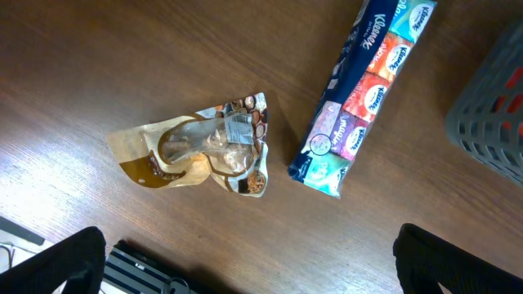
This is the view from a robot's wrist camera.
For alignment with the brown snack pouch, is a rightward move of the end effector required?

No

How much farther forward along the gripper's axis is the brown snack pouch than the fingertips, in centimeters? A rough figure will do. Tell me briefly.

The brown snack pouch is 25 cm ahead.

